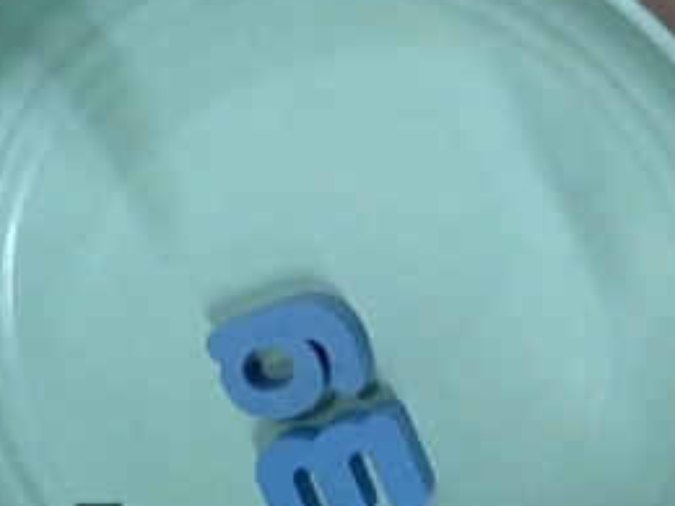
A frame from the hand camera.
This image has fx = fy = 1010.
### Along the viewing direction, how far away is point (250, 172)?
Roughly 22.1 centimetres.

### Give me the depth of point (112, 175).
Roughly 22.9 centimetres.

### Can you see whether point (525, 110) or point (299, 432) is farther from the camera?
Point (299, 432).

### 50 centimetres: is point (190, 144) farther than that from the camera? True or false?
False.

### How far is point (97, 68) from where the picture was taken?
Roughly 22.0 centimetres.

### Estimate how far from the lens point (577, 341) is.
Roughly 20.8 centimetres.

